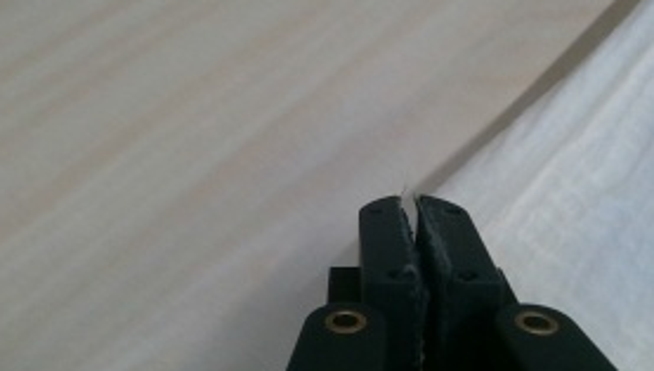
What's the depth of the spot at pixel (591, 178) in this frame? Tell me briefly.
=> Estimated at 15.3 cm.
is the spot at pixel (168, 284) behind the spot at pixel (397, 116) depth-wise
Reply YES or NO.
=> NO
How far is the spot at pixel (532, 282) from me, looking through this camera? Tell me briefly.
=> It's roughly 13.9 cm from the lens.
Depth reading at the spot at pixel (636, 90)? Tell me briefly.
=> About 16.8 cm.
Estimate depth: the spot at pixel (556, 317). Tell me briefly.
=> Depth: 7.2 cm.
Distance of the spot at pixel (296, 157) from the lens? Tell me briefly.
=> It's roughly 16.2 cm from the lens.
distance the spot at pixel (532, 282) and the spot at pixel (168, 284)
Tell me briefly.
=> approx 10.1 cm
Give an estimate of the distance between the spot at pixel (591, 178) and the spot at pixel (397, 116). Tell me briefly.
=> Roughly 6.3 cm.
